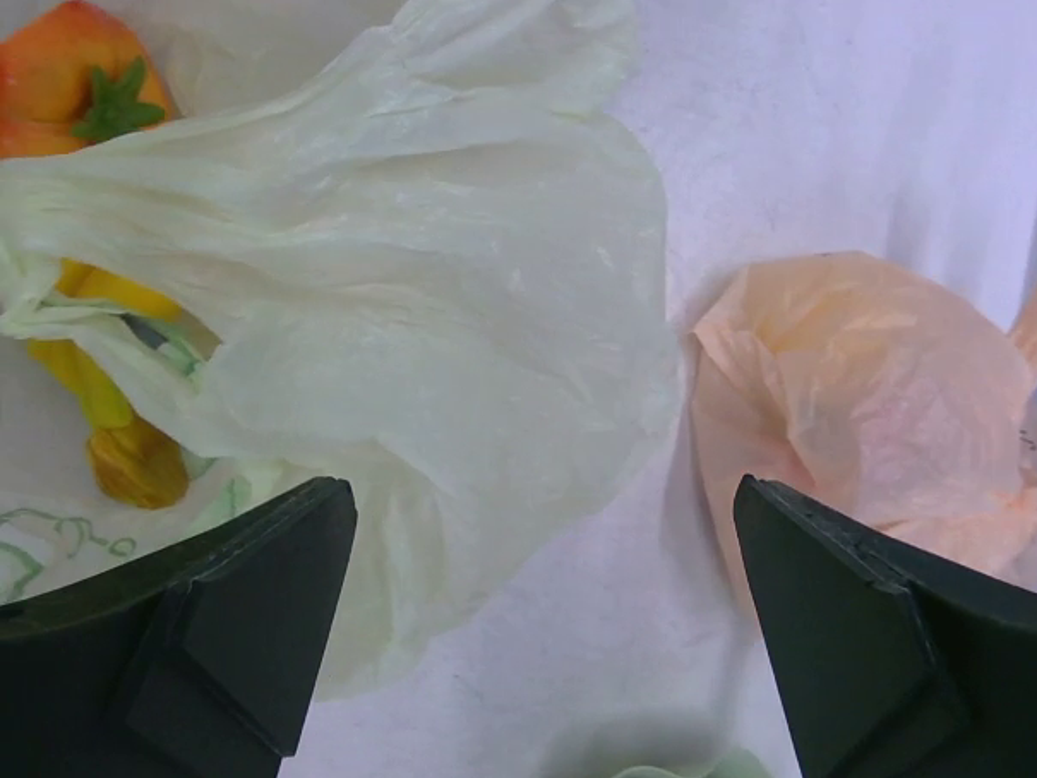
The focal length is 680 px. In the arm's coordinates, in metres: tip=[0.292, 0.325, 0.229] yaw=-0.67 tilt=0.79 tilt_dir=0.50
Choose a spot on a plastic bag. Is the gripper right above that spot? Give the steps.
Plastic bag: pixel (854, 384)
Where the gripper would land: (378, 372)
Offset right in the image: about 0.198 m
Offset up in the image: about 0.001 m
Image right, in the arm's axes = (cos(yaw), sin(yaw)) = (cos(-0.67), sin(-0.67)) = (0.784, -0.621)
Image up, in the arm's axes = (-sin(yaw), cos(yaw)) = (0.621, 0.784)
Move = offset right * image right + offset up * image up = 0.198 * (0.784, -0.621) + 0.001 * (0.621, 0.784) = (0.156, -0.122) m
Goal = tip + move = (0.292, 0.325) + (0.156, -0.122) = (0.448, 0.203) m
Length of the move = sqrt(0.156^2 + (-0.122)^2) = 0.198 m
Lined up (within 0.02 m)? 0.198 >= 0.02, so no
